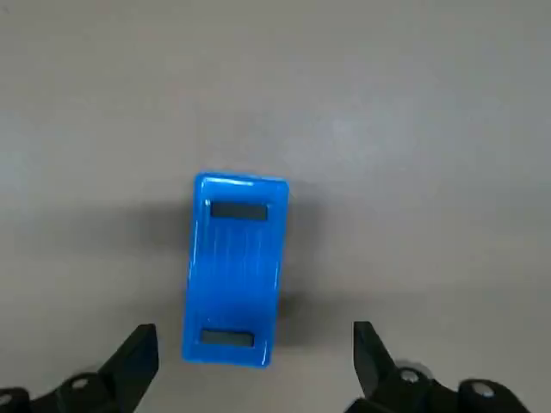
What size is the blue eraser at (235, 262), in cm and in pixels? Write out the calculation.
Real span ≈ 10.7 cm
Opposite edges: (227, 363), (242, 175)
Span in the image = √((242 − 227)² + (363 − 175)²) = 189 px
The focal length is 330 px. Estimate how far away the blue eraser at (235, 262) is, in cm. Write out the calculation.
Depth = focal length × real span / span in the image = 330 × 10.7 / 189 = 18.7 cm
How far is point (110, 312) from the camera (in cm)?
22.1
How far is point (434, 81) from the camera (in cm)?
20.6
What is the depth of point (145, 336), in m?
0.128
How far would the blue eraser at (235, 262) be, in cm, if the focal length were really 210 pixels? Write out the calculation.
Depth = focal length × real span / span in the image = 210 × 10.7 / 189 = 11.9 cm
